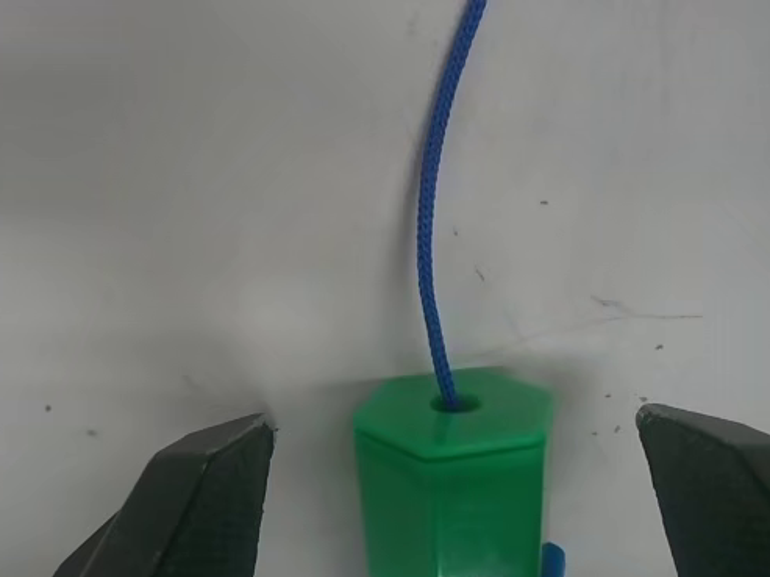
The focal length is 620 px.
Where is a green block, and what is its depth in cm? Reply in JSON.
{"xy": [453, 480], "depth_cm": 8.6}
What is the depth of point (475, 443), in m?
0.086
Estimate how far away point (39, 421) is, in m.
0.095
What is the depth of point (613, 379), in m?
0.115
